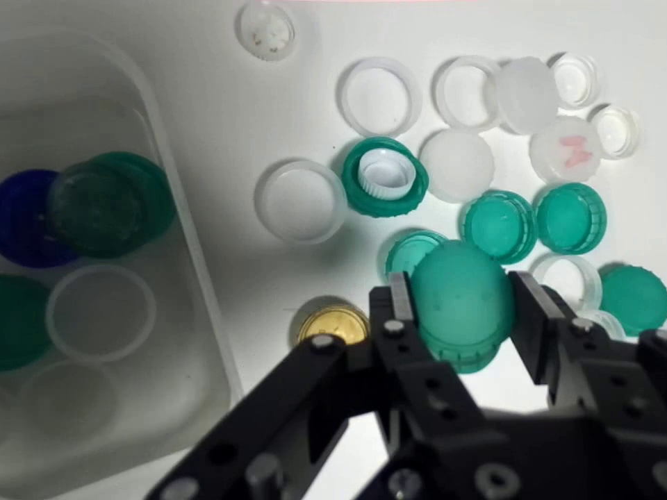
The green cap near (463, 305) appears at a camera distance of 15 cm.
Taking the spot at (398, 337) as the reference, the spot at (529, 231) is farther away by 13 cm.
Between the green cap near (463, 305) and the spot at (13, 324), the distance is 18 cm.
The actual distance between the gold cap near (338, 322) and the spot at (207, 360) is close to 6 cm.
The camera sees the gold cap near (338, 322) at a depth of 23 cm.
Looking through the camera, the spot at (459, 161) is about 24 cm away.
